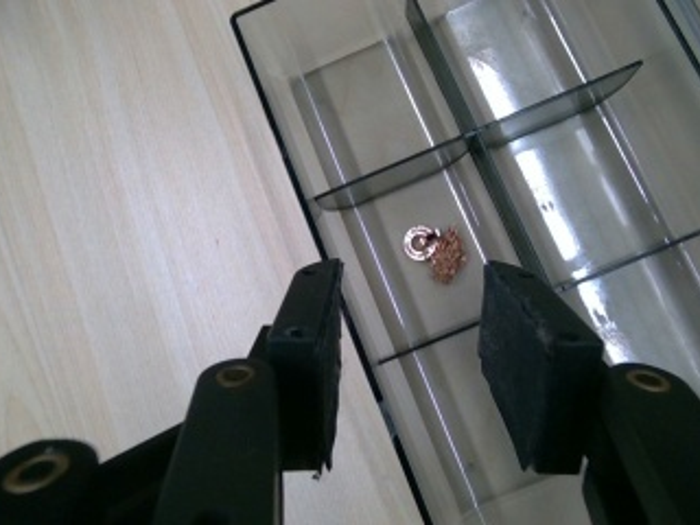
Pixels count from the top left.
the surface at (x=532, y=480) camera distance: 16.4 cm.
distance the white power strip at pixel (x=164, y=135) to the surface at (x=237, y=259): Not in this picture.
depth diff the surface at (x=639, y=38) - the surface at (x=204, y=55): -2.7 cm.
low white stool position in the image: Not found.
